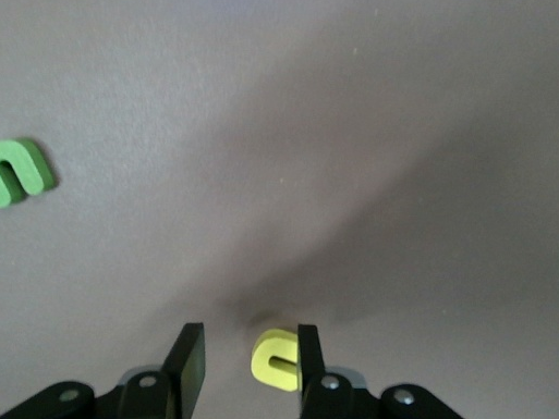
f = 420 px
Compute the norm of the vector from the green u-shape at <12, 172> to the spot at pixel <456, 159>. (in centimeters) 18.5 centimeters
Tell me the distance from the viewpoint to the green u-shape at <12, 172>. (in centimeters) 17.3 centimeters
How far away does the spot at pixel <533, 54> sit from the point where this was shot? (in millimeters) 168 millimeters
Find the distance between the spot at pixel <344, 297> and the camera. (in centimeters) 18.9 centimeters
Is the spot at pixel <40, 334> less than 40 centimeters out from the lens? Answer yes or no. Yes
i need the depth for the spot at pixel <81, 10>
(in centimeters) 16.2 centimeters
